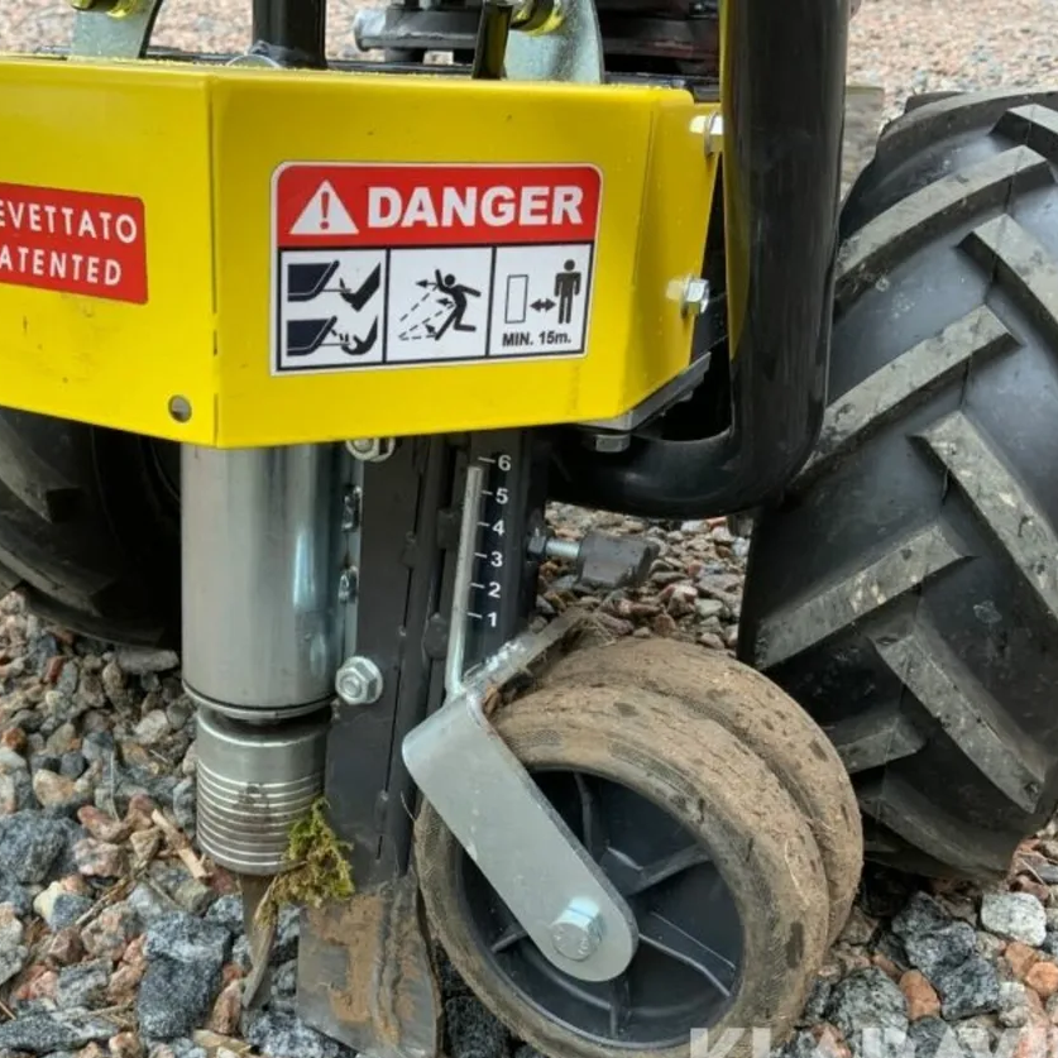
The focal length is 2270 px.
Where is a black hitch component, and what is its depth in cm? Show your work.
Location: (364, 741)
Edges: (350, 1045), (459, 440)
Size in the image = sqrt((459 - 350)**2 + (1045 - 440)**2) = 615 px
Real size ~ 26.3 cm
Depth = focal length * real size / size in the image = 2270 * 26.3 / 615 = 97.1 cm
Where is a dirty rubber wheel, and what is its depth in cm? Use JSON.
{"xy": [666, 871], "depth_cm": 90.6}
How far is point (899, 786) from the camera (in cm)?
98.9
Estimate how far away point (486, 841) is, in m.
0.912
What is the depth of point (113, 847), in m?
1.188
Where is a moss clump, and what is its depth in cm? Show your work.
Location: (311, 866)
Edges: (272, 918), (326, 803)
Size in the image = sqrt((326 - 272)**2 + (918 - 803)**2) = 127 px
Real size ~ 5.7 cm
Depth = focal length * real size / size in the image = 2270 * 5.7 / 127 = 101.9 cm
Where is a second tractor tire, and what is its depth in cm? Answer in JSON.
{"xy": [42, 502], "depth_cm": 112.1}
